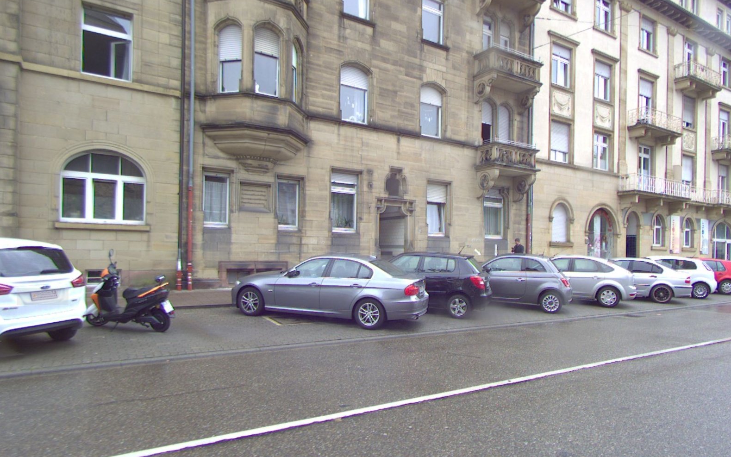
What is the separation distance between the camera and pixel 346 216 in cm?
1667

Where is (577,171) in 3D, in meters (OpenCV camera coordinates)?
(10.73, -2.79, 23.21)

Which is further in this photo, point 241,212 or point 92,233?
point 241,212

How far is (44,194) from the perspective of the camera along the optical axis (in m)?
11.4

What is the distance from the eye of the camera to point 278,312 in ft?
33.2

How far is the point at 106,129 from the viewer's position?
480 inches

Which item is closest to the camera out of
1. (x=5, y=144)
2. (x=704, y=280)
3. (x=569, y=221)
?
(x=5, y=144)

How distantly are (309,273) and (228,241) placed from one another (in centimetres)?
532

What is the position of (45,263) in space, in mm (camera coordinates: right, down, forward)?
(-4594, 487, 6522)

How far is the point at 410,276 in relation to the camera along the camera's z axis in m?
9.20

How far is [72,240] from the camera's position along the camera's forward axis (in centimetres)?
1171

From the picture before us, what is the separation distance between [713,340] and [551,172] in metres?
15.0

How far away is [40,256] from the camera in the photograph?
6580 millimetres

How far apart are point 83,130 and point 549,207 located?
62.7 ft

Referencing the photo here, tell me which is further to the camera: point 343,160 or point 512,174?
point 512,174

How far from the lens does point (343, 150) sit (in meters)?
16.0

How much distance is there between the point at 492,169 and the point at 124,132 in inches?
515

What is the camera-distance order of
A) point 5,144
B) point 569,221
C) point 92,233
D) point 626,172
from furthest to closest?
point 626,172, point 569,221, point 92,233, point 5,144

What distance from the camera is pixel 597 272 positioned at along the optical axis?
551 inches

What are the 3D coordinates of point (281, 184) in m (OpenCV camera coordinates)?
(-2.84, -1.44, 15.50)

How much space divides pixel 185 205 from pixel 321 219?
438 cm

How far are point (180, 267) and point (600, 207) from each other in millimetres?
21398
